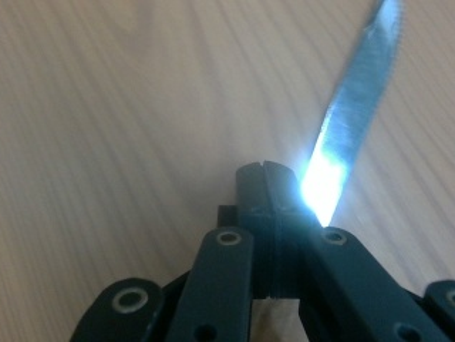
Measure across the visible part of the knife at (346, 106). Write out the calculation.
Physical span: about 1.6 cm
Opposite edges: (331, 100), (371, 116)
Span in pixels = sqrt((371 - 331)^2 + (116 - 100)^2) = 43 px
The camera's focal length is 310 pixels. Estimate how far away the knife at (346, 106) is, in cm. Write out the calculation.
Distance from the camera = focal length * physical span / span in pixels = 310 * 1.6 / 43 = 11.5 cm
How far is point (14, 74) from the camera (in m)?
0.125
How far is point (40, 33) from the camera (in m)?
0.127
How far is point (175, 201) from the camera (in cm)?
11.4
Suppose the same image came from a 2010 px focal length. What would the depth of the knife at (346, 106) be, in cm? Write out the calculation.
Distance from the camera = focal length * physical span / span in pixels = 2010 * 1.6 / 43 = 74.8 cm
